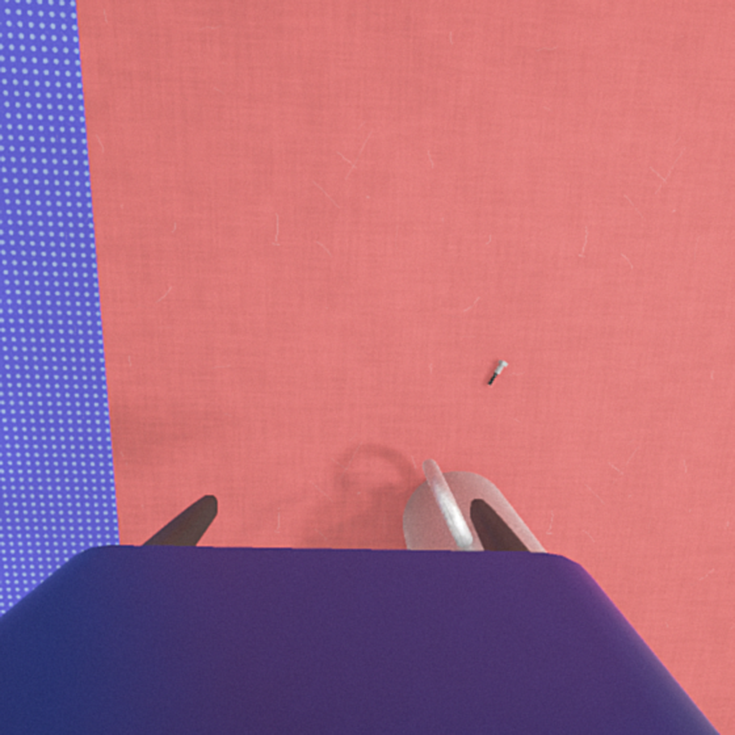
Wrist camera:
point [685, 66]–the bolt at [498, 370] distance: 23.7cm
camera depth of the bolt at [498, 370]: 29.6cm
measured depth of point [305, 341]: 29.1cm
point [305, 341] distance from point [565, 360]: 19.4cm
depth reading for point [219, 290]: 28.3cm
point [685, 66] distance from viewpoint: 27.0cm
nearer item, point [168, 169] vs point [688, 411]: point [168, 169]
